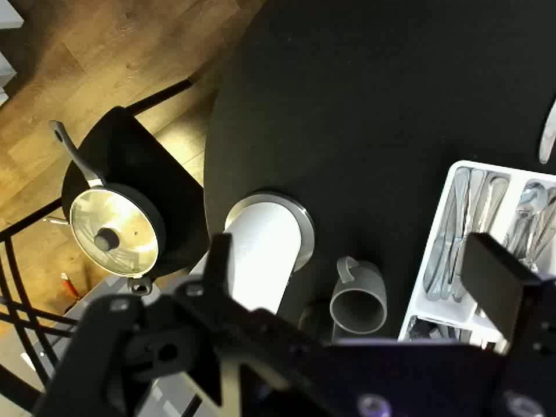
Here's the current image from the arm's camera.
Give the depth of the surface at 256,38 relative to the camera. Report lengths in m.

0.638

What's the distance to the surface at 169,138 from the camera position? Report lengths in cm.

174.9

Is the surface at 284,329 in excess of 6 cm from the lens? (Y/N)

Y

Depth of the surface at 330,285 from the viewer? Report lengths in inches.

31.2

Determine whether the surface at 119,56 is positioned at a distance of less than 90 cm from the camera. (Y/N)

N

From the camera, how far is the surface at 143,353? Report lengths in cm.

11.1

